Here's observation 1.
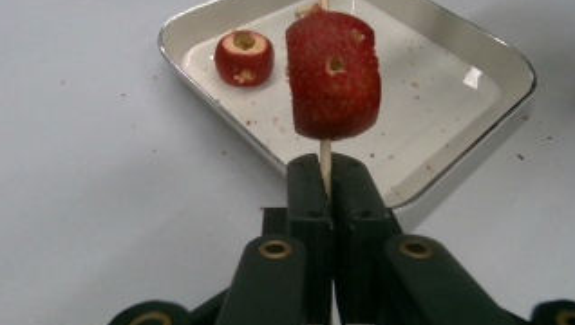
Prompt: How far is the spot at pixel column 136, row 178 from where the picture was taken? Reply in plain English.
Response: I'd estimate 6.3 inches.

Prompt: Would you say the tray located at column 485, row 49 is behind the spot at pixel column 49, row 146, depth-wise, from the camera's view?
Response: Yes.

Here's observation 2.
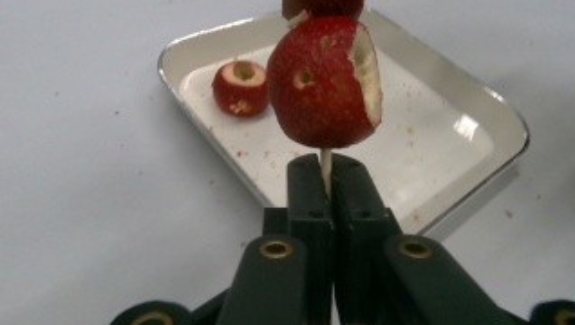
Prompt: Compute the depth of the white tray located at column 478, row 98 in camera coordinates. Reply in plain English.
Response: The depth is 8.7 inches.

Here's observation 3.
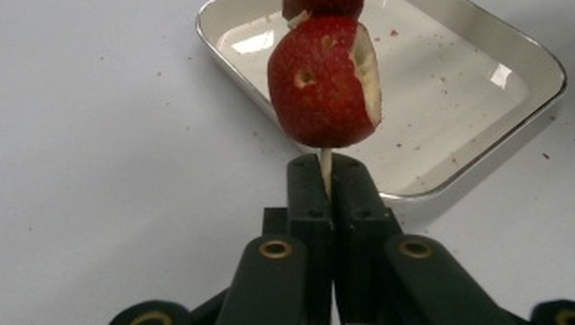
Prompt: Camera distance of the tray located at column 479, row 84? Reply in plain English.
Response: Its depth is about 8.4 inches.

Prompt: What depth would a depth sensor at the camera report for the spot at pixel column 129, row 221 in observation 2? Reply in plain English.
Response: It's 6.0 inches away.

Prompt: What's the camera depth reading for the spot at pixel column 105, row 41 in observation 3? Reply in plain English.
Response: It's roughly 8.2 inches from the lens.

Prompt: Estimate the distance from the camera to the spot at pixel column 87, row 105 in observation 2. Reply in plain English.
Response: The depth is 7.4 inches.

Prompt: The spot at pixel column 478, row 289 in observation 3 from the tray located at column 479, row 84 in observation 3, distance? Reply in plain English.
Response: It comes to 7.2 inches.

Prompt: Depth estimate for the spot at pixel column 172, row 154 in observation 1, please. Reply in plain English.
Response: Approximately 6.7 inches.

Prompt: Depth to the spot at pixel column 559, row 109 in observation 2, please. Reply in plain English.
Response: I'd say 9.9 inches.

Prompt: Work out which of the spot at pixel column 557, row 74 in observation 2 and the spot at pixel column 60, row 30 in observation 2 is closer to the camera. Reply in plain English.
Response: The nearer one is the spot at pixel column 60, row 30 in observation 2.

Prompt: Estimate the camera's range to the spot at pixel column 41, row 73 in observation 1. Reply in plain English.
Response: The depth is 7.6 inches.

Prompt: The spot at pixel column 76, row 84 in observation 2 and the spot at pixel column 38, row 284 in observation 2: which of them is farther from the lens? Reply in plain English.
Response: That would be the spot at pixel column 76, row 84 in observation 2.

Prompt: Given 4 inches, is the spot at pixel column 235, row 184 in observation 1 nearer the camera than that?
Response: No.

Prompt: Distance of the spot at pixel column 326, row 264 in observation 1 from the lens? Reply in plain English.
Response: Its depth is about 2.9 inches.

